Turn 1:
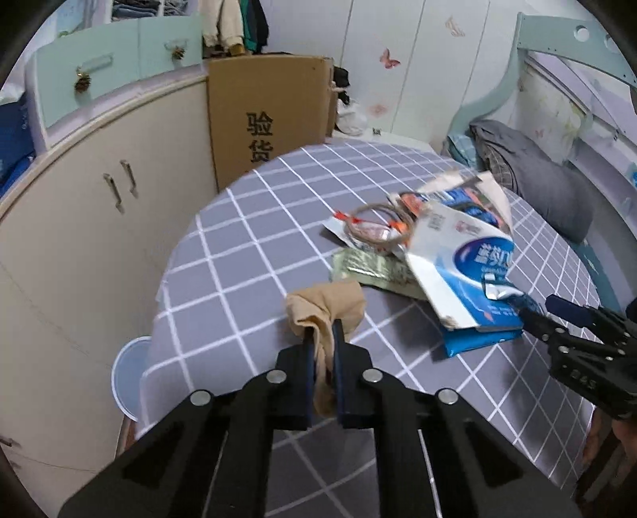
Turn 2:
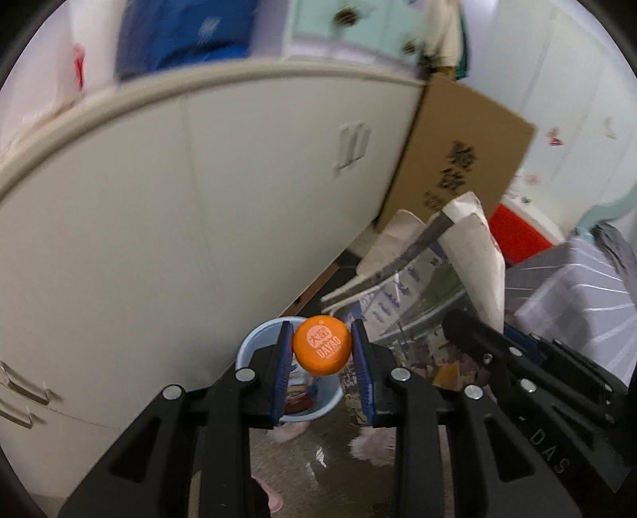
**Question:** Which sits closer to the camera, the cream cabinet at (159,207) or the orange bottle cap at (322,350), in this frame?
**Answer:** orange bottle cap

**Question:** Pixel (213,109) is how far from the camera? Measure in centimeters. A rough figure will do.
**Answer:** 20

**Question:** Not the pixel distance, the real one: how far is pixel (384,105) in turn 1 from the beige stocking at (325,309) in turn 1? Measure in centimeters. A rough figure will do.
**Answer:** 157

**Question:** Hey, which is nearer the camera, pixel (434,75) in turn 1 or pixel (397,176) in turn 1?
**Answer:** pixel (397,176) in turn 1

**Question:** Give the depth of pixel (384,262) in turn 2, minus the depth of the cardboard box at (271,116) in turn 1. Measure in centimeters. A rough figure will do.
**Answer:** -60

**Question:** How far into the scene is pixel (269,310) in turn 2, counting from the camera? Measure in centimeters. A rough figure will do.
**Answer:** 67

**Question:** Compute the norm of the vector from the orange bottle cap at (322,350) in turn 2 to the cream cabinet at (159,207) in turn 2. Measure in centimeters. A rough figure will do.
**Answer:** 23

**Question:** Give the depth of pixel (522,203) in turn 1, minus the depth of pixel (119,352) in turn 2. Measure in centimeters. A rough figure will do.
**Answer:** 7

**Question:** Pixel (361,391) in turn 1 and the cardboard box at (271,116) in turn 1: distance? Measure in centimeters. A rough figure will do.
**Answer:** 93

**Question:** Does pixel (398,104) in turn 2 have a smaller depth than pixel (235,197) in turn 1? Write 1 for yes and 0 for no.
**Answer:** 0

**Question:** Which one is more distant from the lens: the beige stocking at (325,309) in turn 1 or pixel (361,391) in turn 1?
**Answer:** beige stocking at (325,309) in turn 1

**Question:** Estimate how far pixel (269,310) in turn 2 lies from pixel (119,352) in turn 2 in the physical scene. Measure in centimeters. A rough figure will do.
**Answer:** 45

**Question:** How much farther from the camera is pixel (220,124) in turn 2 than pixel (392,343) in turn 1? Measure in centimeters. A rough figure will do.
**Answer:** 8

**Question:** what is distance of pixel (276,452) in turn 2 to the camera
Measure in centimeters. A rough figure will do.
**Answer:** 56

